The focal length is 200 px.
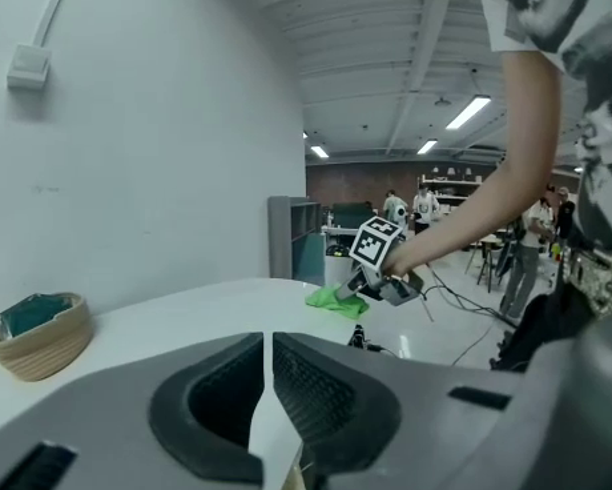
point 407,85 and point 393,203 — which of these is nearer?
point 407,85

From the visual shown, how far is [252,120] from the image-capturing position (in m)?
0.94

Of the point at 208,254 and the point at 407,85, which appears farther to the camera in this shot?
the point at 407,85

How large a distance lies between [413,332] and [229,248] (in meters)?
2.07

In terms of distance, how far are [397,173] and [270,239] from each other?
15.139 feet

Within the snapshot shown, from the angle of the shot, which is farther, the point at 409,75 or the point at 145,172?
the point at 409,75

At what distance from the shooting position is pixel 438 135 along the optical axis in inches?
155.22

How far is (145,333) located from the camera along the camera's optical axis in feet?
1.04

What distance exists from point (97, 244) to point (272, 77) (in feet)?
4.75

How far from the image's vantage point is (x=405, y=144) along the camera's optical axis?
14.907ft

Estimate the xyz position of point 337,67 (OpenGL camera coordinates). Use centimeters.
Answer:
(46.7, 206.3, -190.2)

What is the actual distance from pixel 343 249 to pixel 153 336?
3509 millimetres

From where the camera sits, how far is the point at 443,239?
12.73 inches

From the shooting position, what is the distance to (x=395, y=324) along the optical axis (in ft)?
7.01

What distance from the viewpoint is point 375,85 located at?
2.30 metres

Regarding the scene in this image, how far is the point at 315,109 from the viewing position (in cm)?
306.6

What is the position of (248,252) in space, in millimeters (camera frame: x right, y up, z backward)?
(-300, -41, -1017)

